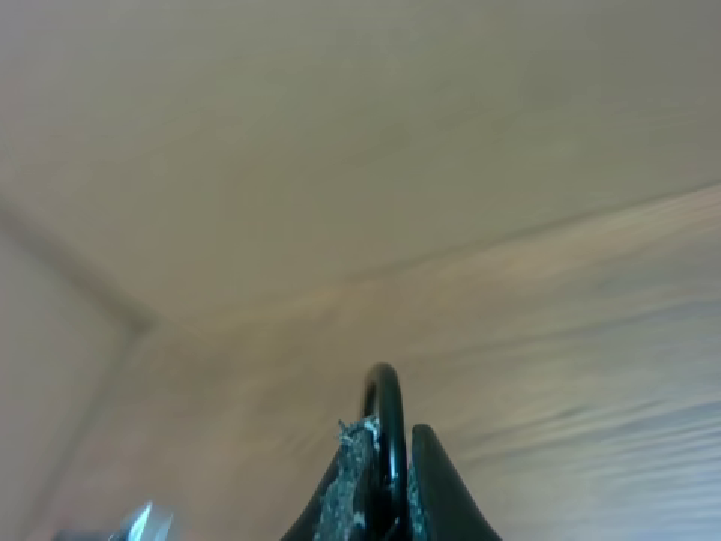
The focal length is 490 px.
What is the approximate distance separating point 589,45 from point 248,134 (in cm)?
39.1

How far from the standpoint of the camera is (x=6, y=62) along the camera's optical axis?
0.604 meters

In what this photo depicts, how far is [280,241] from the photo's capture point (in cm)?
73.6

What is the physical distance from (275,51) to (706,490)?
0.563m

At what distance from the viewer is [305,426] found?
63.9 centimetres

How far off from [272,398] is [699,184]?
613 millimetres

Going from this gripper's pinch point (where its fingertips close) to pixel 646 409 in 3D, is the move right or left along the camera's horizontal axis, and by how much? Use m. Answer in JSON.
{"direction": "right", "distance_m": 0.250}

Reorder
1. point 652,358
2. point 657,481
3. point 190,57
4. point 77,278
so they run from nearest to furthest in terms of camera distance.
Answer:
1. point 657,481
2. point 652,358
3. point 190,57
4. point 77,278

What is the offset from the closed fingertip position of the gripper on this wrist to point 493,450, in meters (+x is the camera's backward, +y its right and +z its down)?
(-0.381, 0.125, 0.145)

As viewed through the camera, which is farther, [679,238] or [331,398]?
[331,398]

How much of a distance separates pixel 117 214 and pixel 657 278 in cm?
73.4

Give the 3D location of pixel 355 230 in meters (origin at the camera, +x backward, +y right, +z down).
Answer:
(-0.691, -0.006, -0.056)

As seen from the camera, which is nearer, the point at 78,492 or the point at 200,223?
the point at 200,223

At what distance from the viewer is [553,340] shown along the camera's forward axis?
1.678ft

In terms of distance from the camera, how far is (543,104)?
1.641 ft

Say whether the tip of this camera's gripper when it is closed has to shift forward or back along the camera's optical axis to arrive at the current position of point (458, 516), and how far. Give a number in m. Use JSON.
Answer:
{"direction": "back", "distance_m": 0.036}

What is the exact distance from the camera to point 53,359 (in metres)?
0.910

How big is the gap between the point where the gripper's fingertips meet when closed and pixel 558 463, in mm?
406

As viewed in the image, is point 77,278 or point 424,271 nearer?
point 424,271

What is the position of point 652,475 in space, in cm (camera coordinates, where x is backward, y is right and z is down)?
(-38.3, 24.3, 17.1)

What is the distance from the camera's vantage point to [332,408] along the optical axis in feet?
2.074

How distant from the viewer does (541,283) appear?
22.30 inches

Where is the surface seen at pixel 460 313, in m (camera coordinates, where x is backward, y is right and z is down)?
(-0.608, 0.127, 0.054)

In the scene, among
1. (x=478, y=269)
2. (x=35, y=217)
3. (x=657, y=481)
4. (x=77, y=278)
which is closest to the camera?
(x=657, y=481)

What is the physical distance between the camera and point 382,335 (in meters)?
0.662

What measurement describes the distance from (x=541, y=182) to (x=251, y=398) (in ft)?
1.656

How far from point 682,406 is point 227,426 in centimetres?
58.2
